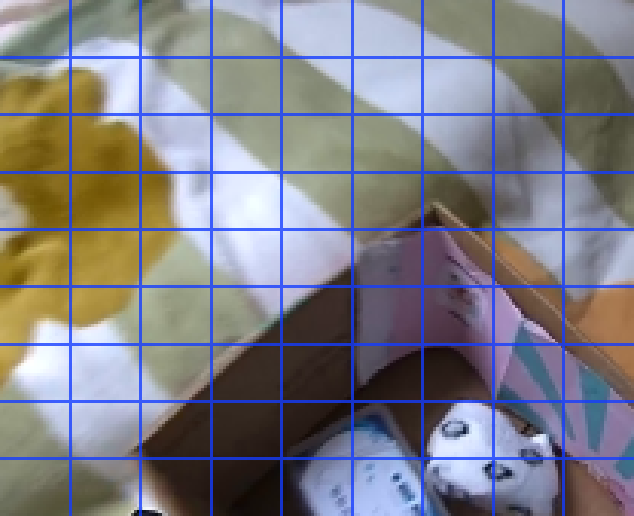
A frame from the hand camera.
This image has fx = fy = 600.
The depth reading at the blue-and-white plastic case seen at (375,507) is 261 mm.
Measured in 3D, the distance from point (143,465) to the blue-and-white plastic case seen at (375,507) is 109 mm.
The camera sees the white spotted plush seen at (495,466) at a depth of 254 mm.
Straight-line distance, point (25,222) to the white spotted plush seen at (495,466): 334 mm.
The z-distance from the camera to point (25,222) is 381 mm.
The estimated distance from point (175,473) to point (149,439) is 27 mm.
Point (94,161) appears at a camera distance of 390 mm.
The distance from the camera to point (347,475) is 271 mm.
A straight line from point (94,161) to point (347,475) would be 266 mm long.
